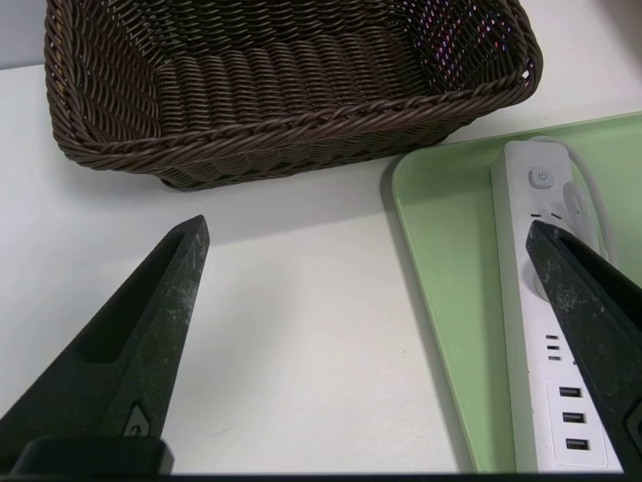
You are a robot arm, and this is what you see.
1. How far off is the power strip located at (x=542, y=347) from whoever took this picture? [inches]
10.2 inches
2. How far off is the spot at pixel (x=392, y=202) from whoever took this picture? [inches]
13.3 inches
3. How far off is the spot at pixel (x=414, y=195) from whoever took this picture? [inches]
13.3 inches
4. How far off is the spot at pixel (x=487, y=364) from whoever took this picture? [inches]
11.2 inches
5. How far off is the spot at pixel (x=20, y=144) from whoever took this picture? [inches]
14.5 inches
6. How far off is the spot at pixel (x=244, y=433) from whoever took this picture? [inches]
10.7 inches
